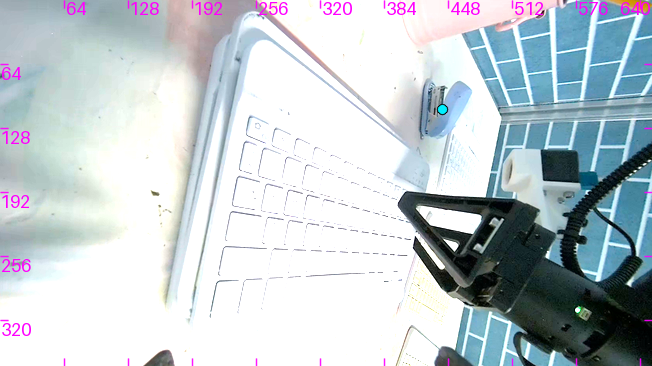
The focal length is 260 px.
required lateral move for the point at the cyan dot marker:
right
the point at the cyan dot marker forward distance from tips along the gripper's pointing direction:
25cm
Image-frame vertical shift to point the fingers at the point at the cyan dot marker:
up
